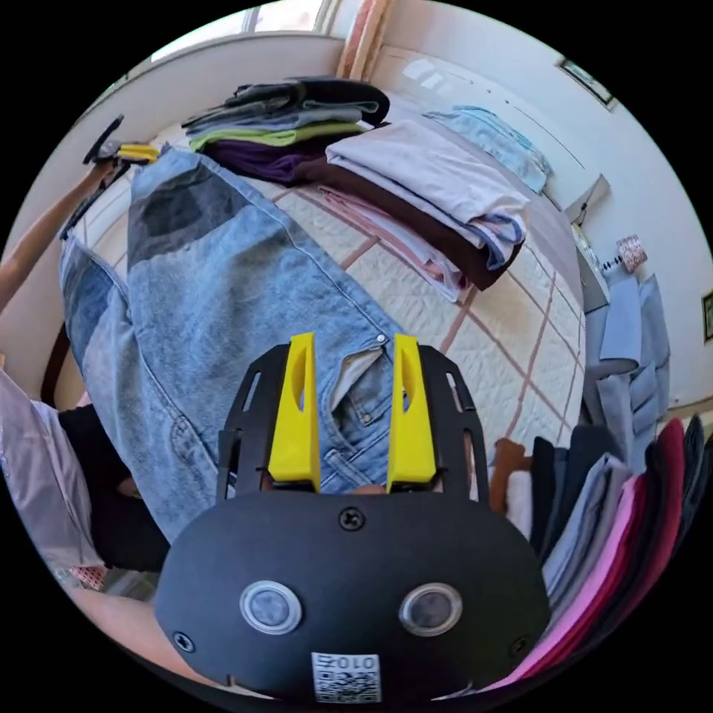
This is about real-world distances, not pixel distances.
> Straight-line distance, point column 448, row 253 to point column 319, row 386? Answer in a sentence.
They're about 25.8 centimetres apart.
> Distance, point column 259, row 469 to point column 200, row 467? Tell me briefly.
approx 23.0 centimetres
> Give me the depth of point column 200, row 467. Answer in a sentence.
It's about 19.9 centimetres away.
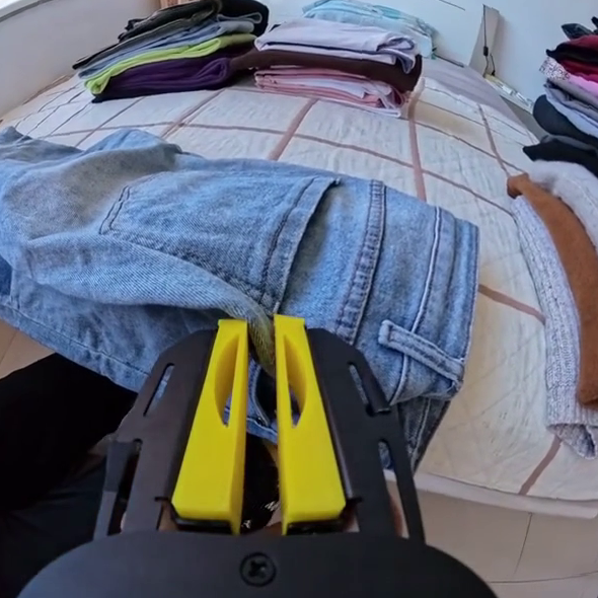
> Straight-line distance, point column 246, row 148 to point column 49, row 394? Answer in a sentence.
They're about 51.0 centimetres apart.
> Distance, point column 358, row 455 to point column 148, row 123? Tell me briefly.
approx 64.7 centimetres
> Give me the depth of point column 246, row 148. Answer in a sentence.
It's about 40.7 centimetres away.
